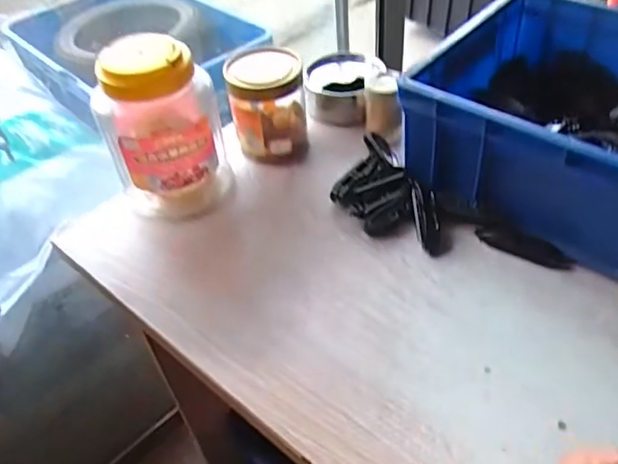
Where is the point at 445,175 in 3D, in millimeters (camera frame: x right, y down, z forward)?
(137, -57, 550)

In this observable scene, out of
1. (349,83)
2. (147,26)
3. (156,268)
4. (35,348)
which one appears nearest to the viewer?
(156,268)

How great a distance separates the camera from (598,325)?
466mm

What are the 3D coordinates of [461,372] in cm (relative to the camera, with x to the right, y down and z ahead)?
(12.4, 11.4, 44.7)

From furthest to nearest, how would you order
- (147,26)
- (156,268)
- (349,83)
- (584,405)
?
(147,26) → (349,83) → (156,268) → (584,405)

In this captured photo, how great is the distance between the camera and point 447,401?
0.430m

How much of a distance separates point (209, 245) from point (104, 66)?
0.644ft

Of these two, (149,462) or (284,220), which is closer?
(284,220)

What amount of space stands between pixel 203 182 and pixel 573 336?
0.386 m

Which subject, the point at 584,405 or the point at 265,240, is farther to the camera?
the point at 265,240

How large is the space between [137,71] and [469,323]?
1.217ft

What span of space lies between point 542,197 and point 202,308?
32.1cm

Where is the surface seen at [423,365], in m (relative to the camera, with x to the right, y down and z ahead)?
(0.095, 0.109, 0.455)

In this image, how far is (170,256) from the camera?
1.837ft

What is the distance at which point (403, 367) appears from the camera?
1.491 feet

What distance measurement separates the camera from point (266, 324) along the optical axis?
0.497 m

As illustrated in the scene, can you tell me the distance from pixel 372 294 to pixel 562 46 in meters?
0.391

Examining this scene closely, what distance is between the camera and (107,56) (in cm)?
50.2

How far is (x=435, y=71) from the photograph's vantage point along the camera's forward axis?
557 millimetres

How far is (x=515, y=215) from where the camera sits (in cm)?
51.3

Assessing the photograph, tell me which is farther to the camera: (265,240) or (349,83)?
(349,83)

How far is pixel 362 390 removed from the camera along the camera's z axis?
0.446 meters

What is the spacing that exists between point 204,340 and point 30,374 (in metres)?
0.773
